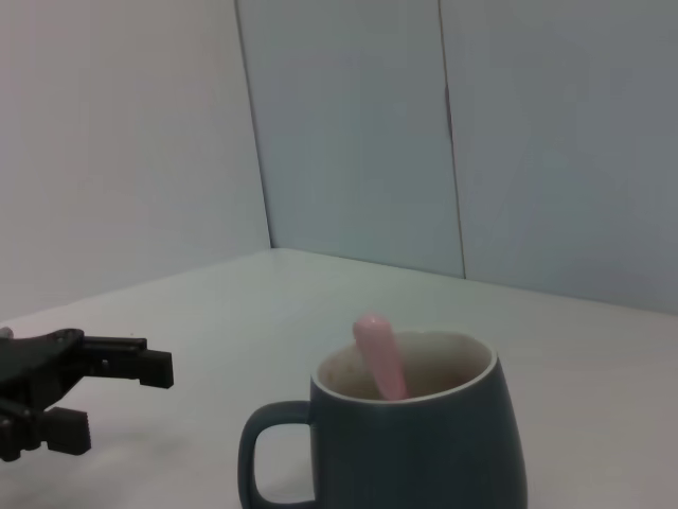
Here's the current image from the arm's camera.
<question>Estimate the distance from the camera to the spot at column 480, row 281. Use cm.</question>
<answer>67.5 centimetres</answer>
<question>The spot at column 529, row 175 is how far from the camera (cm)?</question>
<answer>58.9 centimetres</answer>
<question>How far away does the spot at column 449, row 135 sit from the point where this was shot (cm)?</question>
<answer>65.3 centimetres</answer>
<question>How far is the spot at column 573, row 399 from me, looking through this camera (cm)?</question>
<answer>40.7 centimetres</answer>
<question>Estimate depth: the spot at column 234, row 177. Use cm.</question>
<answer>93.2 centimetres</answer>
<question>120 centimetres — is the spot at column 484, row 311 closer than that to the camera? True or false?</question>
<answer>true</answer>
<question>How much is the distance from the spot at column 573, row 399 to the spot at column 234, row 177 (cm)?</question>
<answer>64.1 centimetres</answer>
<question>Report the depth value at the spot at column 320, row 137. Use cm.</question>
<answer>82.3 centimetres</answer>
